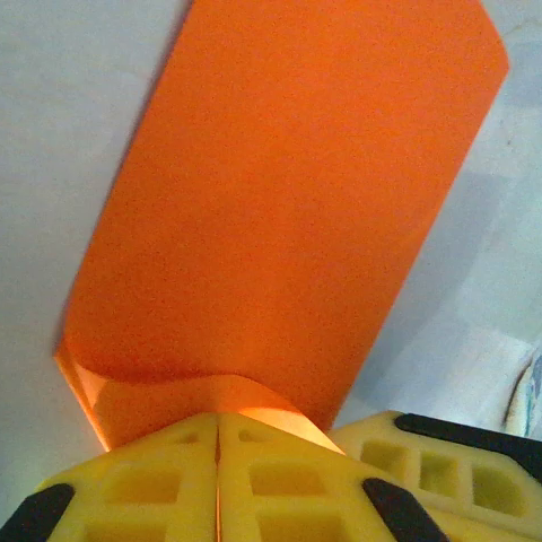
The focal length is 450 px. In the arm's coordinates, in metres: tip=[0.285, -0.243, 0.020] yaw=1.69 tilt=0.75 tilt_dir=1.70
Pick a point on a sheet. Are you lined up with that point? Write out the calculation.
Sheet: pixel (290, 204)
Where the gripper would land if lowered straight down: (209, 429)
Offset right in the image ≈ 0.021 m
Offset up in the image ≈ 0.046 m
Image right, in the arm's axes = (cos(yaw), sin(yaw)) = (cos(1.69), sin(1.69)) = (-0.119, 0.993)
Image up, in the arm's axes = (-sin(yaw), cos(yaw)) = (-0.993, -0.119)
Move = offset right * image right + offset up * image up = 0.021 * (-0.119, 0.993) + 0.046 * (-0.993, -0.119) = (-0.048, 0.015) m
Target = tip + move = (0.285, -0.243) + (-0.048, 0.015) = (0.237, -0.228) m
Length of the move = sqrt((-0.048)^2 + 0.015^2) = 0.050 m
Lined up (within 0.02 m)? 0.050 >= 0.02, so no
